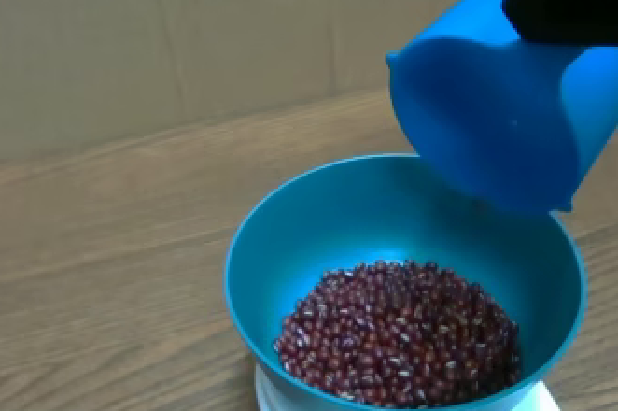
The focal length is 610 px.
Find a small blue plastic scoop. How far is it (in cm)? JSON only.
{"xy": [501, 101], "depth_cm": 22.1}
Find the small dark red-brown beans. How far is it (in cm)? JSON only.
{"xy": [400, 331], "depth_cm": 31.5}
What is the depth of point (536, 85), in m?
0.201
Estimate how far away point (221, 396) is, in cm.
36.4
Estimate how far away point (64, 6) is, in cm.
48.7
